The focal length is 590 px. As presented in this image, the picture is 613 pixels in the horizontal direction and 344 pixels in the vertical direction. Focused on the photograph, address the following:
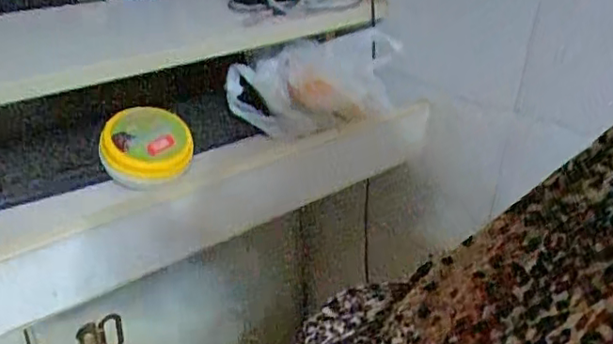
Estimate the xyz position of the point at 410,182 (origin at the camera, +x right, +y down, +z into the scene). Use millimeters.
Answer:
(131, 14, 740)

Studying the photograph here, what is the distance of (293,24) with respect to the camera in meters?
0.707

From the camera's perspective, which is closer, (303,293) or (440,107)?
(440,107)

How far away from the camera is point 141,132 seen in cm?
60.9

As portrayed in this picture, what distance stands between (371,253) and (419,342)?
47.6cm

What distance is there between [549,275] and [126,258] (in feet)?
1.175

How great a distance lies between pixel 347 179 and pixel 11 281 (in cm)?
35.6

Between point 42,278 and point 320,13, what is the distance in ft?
1.481

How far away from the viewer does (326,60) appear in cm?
68.6

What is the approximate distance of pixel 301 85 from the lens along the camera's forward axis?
2.184 feet

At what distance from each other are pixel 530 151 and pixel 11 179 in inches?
23.27

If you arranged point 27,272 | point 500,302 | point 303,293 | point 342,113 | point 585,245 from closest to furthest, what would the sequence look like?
point 585,245, point 500,302, point 27,272, point 342,113, point 303,293

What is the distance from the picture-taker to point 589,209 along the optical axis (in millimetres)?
248

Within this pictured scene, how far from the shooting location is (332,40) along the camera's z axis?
0.700 metres

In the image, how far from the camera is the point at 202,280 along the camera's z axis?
2.820 feet

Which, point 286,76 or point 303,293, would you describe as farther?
point 303,293

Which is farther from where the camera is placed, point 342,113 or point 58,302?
point 342,113

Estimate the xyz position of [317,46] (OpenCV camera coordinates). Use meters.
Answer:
(0.013, -0.148, 0.694)

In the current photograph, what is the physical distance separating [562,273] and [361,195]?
0.613m

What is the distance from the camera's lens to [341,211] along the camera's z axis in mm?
858

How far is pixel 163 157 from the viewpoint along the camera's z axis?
1.938 ft

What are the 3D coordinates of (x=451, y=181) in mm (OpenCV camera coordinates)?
(184, 13, 746)

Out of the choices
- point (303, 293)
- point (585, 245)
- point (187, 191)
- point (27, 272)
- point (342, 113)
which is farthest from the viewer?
point (303, 293)
